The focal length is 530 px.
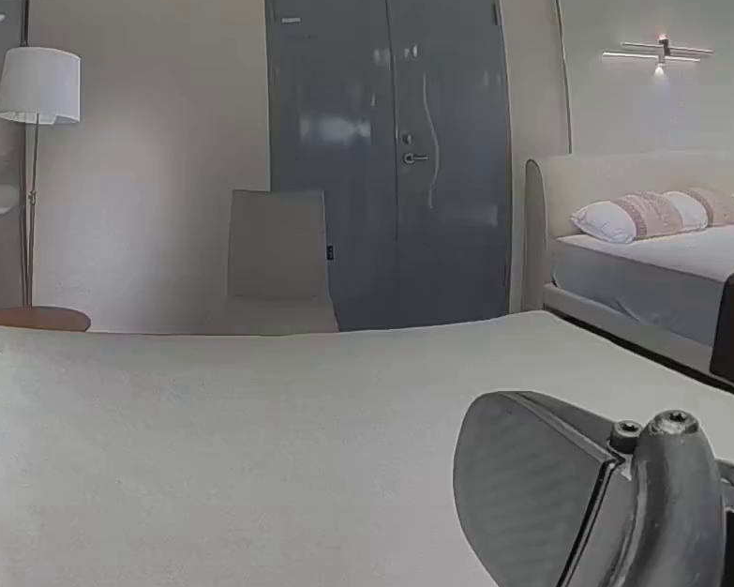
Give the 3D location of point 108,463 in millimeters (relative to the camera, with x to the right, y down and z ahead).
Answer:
(-348, 265, 698)

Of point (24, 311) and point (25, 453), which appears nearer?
point (25, 453)

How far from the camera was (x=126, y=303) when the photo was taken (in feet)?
8.876

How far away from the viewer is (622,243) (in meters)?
2.704

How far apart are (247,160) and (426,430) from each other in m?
2.196

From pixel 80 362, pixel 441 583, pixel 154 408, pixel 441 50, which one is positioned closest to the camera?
pixel 441 583

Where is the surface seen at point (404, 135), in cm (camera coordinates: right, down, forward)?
(23.4, -87.6, 297.2)

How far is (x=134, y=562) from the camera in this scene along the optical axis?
1.701ft

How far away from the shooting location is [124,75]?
8.090 feet

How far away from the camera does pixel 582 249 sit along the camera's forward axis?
2796 millimetres

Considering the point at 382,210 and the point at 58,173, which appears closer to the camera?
the point at 58,173

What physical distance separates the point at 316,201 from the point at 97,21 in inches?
66.63

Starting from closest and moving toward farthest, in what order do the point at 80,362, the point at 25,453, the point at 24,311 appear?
the point at 25,453, the point at 80,362, the point at 24,311

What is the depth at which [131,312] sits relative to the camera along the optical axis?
272.4cm

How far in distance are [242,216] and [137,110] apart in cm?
111.3

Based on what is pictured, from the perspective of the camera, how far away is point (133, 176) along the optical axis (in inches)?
101.83

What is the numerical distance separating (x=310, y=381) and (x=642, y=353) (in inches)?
75.13

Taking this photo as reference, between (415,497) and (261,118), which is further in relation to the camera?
(261,118)

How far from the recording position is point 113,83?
2.460m

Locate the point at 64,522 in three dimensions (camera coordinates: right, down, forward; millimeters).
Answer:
(-331, 302, 550)

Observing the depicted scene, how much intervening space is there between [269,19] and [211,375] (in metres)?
2.287

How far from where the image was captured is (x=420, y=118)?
2.974 m

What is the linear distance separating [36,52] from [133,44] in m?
0.891
